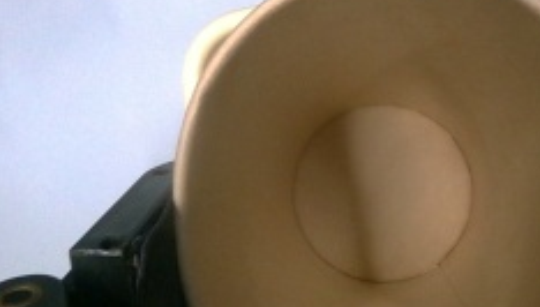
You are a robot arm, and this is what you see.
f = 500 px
For the spot at (19, 255) and the paper cup near (388, 192), which is farther from the camera?
[A] the spot at (19, 255)
[B] the paper cup near (388, 192)
Answer: A
The paper cup near (388, 192) from the spot at (100, 171), distance?
[A] 6.9 centimetres
[B] 13.3 centimetres
[C] 49.6 centimetres
[D] 25.7 centimetres
Answer: D
How much distance lies between the spot at (135, 102) and the spot at (19, 255), point to point?
[A] 12.8 centimetres
[B] 9.0 centimetres
Answer: A
